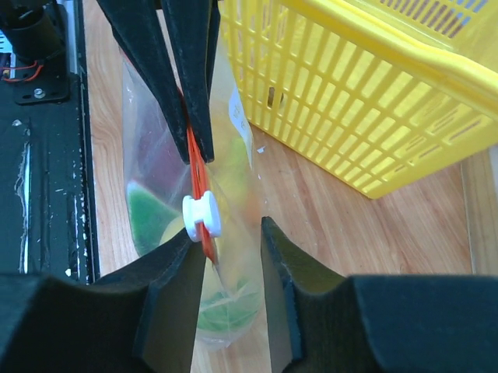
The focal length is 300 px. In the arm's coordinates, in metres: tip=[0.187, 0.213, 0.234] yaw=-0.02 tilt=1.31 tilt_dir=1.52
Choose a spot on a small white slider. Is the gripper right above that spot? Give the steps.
Small white slider: at (201, 210)
Spot straight below the gripper: (215, 283)
Gap right in the image ≈ -0.015 m
Gap up in the image ≈ -0.006 m (measured parallel to the ground, though from here the point appears above the landing spot)
Image right, in the arm's axes = (cos(yaw), sin(yaw)) = (cos(-0.02), sin(-0.02)) = (1.000, -0.020)
Image up, in the arm's axes = (-sin(yaw), cos(yaw)) = (0.020, 1.000)
Move = gap right × image right + gap up × image up = -0.015 × (1.000, -0.020) + (-0.006) × (0.020, 1.000) = (-0.015, -0.006) m
New position = tip + move = (0.187, 0.213) + (-0.015, -0.006) = (0.172, 0.207) m
Distance to move = √((-0.015)² + (-0.006)²) = 0.016 m
Lined up (within 0.02 m)? 0.016 < 0.02, so yes
